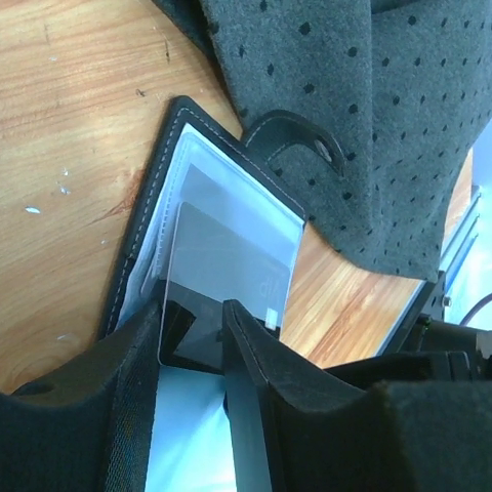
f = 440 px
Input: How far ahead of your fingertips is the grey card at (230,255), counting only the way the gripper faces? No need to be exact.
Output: 3 centimetres
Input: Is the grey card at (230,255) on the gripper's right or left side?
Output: right
